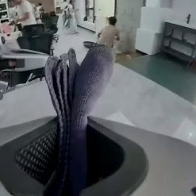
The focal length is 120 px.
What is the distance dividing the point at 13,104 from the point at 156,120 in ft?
1.649

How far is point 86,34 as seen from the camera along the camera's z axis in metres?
4.482

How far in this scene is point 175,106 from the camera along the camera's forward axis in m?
0.441

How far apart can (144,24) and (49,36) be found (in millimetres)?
1995

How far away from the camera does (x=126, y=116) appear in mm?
409

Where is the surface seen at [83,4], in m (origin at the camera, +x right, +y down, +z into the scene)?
(-0.520, -4.273, 4.418)

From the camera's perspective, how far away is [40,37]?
1294 millimetres

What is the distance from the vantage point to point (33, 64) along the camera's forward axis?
0.219 meters

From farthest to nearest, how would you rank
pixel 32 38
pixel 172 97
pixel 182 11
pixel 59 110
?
pixel 182 11 → pixel 32 38 → pixel 172 97 → pixel 59 110

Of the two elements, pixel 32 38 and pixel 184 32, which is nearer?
pixel 32 38

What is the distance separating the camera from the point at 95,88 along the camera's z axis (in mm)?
93

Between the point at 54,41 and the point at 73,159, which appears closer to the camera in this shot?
the point at 73,159

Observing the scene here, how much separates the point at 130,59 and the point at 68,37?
303.7 cm

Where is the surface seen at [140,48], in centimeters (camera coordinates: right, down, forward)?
(100.1, -106.2, 253.4)

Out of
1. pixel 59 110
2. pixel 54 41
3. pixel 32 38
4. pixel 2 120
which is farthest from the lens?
pixel 54 41

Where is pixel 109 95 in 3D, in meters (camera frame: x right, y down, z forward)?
(0.046, -0.009, 0.479)

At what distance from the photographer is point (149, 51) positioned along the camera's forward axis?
2383 mm

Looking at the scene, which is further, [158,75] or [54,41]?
[54,41]

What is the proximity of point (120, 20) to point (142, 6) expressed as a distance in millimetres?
814

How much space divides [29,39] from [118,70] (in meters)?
1.304

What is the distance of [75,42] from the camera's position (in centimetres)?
376.2

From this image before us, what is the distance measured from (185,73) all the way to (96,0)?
14.552ft

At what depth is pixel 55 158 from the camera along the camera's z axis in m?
0.103
